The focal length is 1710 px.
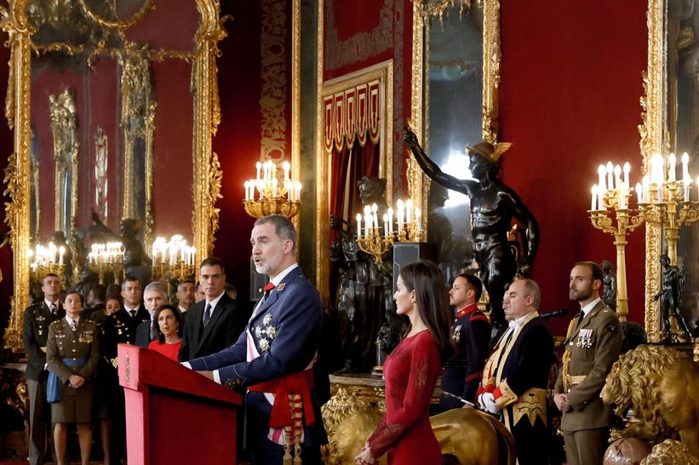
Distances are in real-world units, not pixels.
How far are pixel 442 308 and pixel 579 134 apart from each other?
16.9ft

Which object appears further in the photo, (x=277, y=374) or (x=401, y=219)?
(x=401, y=219)

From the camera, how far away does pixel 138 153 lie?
16.2 metres

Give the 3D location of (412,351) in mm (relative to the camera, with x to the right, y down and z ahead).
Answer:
(239, 453, 6495)

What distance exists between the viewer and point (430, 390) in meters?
6.45

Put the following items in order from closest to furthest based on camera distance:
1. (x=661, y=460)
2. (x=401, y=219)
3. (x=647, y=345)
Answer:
1. (x=661, y=460)
2. (x=647, y=345)
3. (x=401, y=219)

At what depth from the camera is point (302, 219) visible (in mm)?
16340

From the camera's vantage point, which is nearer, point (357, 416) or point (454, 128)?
point (357, 416)

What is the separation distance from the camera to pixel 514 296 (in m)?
9.13

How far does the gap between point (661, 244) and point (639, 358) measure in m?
2.12

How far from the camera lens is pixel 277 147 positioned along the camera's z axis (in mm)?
16579

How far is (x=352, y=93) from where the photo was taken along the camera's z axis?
608 inches

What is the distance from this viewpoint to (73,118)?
1601 centimetres

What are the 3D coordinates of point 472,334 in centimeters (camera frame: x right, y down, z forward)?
(73, 61, 1012)

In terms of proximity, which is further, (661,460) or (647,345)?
(647,345)

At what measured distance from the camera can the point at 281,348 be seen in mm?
6614

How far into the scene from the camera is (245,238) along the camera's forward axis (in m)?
16.7

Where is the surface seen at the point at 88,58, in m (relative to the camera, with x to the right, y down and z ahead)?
(-2.45, -1.63, 16.12)

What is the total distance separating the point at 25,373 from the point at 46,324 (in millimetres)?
619

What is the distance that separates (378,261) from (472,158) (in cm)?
228

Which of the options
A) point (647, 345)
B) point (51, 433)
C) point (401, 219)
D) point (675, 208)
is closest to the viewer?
point (647, 345)

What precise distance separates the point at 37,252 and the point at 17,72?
1.67m

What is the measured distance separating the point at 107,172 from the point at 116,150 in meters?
0.24
